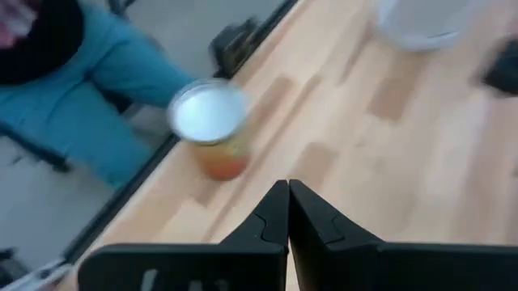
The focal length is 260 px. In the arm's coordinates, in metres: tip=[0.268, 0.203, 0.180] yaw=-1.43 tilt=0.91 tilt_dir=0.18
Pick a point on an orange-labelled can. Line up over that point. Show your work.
Orange-labelled can: at (212, 128)
Spot straight below the gripper: (281, 259)
Offset right in the picture ≈ -0.059 m
Offset up in the picture ≈ 0.093 m
Picture right, in the arm's axes = (cos(yaw), sin(yaw)) = (cos(-1.43), sin(-1.43)) = (0.140, -0.990)
Picture up, in the arm's axes = (-sin(yaw), cos(yaw)) = (0.990, 0.140)
Move = offset right × picture right + offset up × picture up = -0.059 × (0.140, -0.990) + 0.093 × (0.990, 0.140) = (0.084, 0.071) m
New position = tip + move = (0.268, 0.203) + (0.084, 0.071) = (0.352, 0.274) m
Distance to move = √(0.084² + 0.071²) = 0.110 m
Lined up before the move (within 0.02 m)? 0.110 ≥ 0.02, so no
